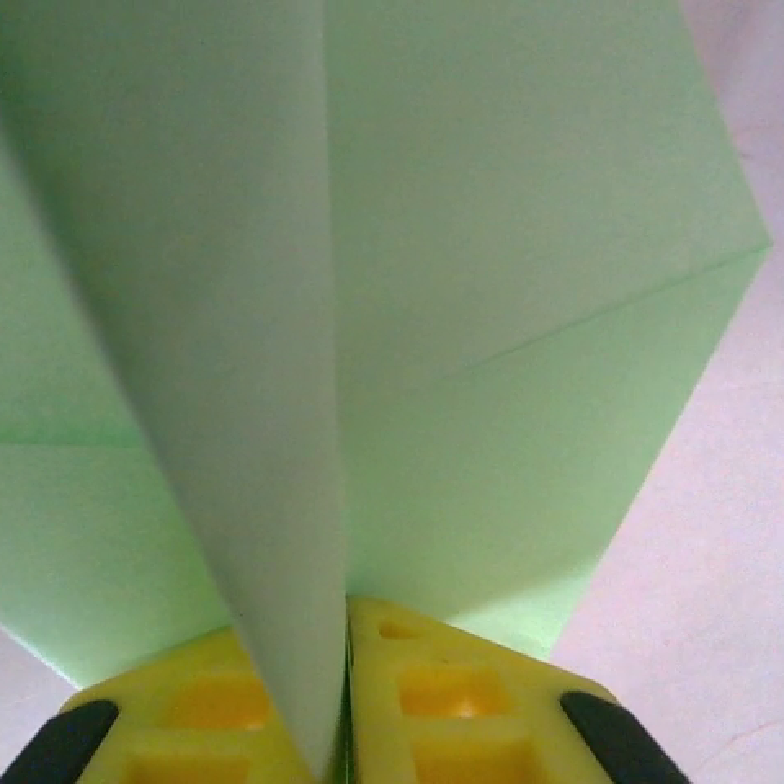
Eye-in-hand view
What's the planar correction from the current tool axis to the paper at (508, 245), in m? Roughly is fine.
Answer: right by 0.02; up by 0.05
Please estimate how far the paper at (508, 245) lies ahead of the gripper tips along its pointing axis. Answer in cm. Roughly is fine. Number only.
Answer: 1
